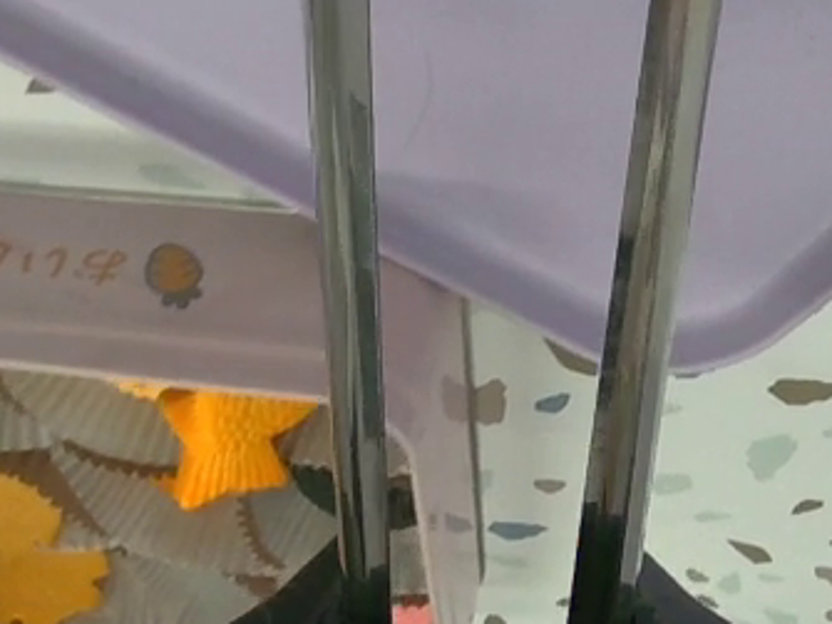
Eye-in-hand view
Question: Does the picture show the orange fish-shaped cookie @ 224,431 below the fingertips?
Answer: No.

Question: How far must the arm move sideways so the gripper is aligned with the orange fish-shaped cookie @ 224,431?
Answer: Left by 2.5 inches.

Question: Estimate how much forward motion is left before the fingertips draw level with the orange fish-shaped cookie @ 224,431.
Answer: 2.7 inches.

